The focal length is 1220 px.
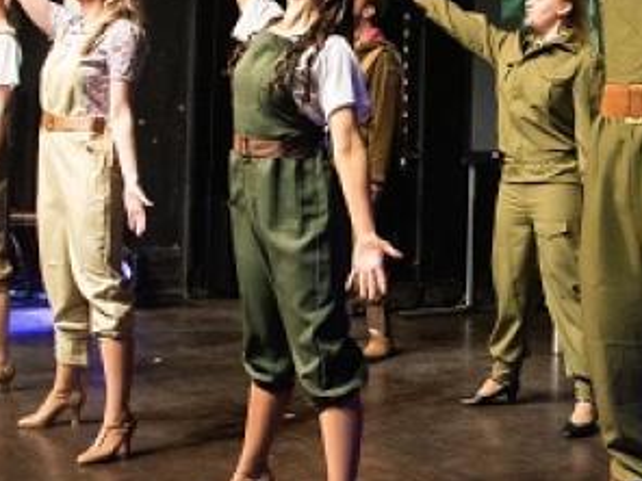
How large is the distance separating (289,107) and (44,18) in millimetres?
1930

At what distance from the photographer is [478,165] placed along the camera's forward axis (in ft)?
24.6

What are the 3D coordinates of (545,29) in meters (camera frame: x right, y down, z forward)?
(0.83, -0.79, 4.44)

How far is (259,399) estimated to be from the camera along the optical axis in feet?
10.4

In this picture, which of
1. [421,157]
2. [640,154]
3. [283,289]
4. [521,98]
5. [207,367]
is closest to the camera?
[640,154]

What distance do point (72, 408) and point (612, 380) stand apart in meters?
2.77

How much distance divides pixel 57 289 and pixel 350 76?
5.46 ft

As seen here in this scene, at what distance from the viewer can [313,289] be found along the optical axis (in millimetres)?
2916

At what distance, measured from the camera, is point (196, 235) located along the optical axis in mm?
8449

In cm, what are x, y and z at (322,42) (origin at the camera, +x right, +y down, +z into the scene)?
(0, -47, 291)

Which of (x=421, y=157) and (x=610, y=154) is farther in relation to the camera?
(x=421, y=157)

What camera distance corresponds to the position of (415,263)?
27.6ft

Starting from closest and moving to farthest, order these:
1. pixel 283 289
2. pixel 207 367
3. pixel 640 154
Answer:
1. pixel 640 154
2. pixel 283 289
3. pixel 207 367

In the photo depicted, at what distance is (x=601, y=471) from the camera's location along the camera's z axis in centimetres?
379

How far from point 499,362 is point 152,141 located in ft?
13.4

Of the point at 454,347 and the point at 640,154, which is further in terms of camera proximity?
the point at 454,347

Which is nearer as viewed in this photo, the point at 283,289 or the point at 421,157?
the point at 283,289

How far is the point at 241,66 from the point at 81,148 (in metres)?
1.08

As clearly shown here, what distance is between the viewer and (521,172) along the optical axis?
180 inches

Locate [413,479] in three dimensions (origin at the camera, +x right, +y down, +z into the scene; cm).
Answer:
(29, 73, 376)

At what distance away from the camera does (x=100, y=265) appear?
392 cm

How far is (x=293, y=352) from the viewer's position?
296 cm

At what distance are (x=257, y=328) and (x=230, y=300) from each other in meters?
5.19
